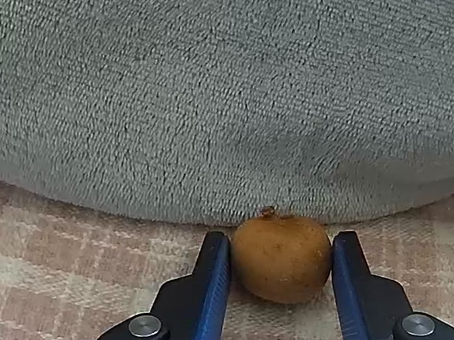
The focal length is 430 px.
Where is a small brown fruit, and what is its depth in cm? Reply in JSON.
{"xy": [283, 258], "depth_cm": 10.9}
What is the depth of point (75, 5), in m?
0.102
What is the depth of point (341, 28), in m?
0.122
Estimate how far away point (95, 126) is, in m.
0.112
